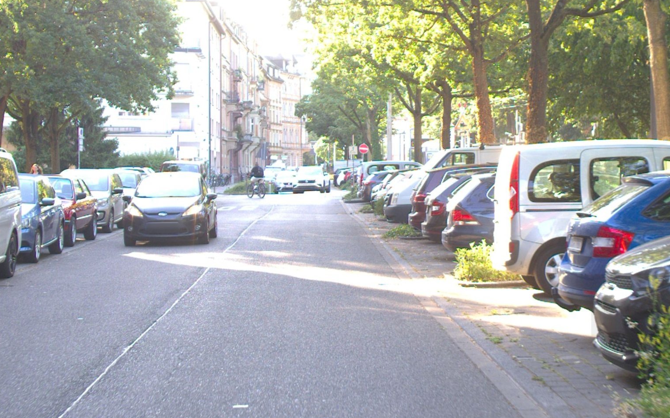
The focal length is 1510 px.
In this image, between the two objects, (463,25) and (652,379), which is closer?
(652,379)

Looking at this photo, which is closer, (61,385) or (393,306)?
(61,385)

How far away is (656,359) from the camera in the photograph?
862 centimetres

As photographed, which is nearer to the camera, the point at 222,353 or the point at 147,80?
the point at 222,353

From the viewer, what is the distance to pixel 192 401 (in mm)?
10017

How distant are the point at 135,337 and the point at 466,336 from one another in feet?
10.0

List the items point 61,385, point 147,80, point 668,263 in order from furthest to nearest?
1. point 147,80
2. point 61,385
3. point 668,263

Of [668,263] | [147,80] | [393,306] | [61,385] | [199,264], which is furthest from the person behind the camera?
[147,80]

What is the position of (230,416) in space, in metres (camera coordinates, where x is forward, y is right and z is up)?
(9.36, -0.65, -1.28)

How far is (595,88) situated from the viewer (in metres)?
52.4

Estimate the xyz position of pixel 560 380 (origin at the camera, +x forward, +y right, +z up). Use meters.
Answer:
(10.65, 1.59, -1.21)

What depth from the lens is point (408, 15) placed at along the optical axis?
44.5 metres

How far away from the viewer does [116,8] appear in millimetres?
57305

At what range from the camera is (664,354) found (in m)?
8.77

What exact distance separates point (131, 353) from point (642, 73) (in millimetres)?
35786

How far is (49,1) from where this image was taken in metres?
54.2

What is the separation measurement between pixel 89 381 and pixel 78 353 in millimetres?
1648

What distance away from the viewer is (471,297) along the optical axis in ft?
59.8

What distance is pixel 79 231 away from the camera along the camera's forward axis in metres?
29.6

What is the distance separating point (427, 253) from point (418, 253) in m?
0.18

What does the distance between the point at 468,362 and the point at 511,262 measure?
611cm

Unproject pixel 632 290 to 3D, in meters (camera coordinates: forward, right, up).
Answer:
(10.07, 1.99, -0.54)

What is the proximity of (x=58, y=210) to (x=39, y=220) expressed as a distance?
1.10 metres
